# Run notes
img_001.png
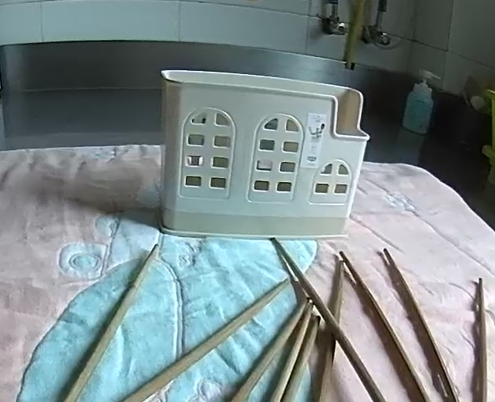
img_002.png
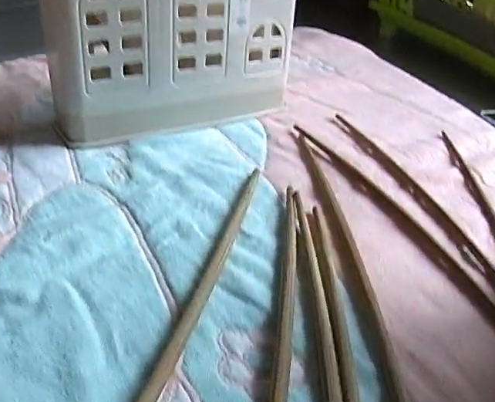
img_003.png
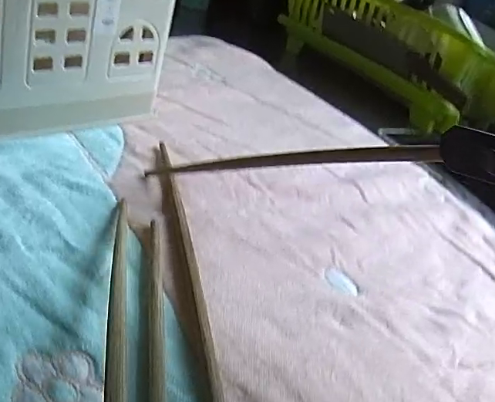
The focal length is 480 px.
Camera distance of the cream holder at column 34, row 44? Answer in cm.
27.5 cm
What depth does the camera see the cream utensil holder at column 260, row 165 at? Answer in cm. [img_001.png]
42.8 cm
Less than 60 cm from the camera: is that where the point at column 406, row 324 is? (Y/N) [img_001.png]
Y
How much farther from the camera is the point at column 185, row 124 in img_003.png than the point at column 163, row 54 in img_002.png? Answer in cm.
7.0 cm
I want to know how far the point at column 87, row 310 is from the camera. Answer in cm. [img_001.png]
31.5 cm
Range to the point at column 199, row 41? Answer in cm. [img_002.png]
32.6 cm
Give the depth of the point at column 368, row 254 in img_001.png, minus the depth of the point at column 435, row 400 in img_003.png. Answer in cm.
24.5 cm
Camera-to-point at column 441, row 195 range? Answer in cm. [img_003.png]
45.9 cm
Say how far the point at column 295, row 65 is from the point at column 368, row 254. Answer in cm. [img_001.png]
85.5 cm
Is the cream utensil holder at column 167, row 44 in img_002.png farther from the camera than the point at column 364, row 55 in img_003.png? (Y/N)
N
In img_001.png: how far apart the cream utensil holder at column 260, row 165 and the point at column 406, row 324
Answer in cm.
18.3 cm
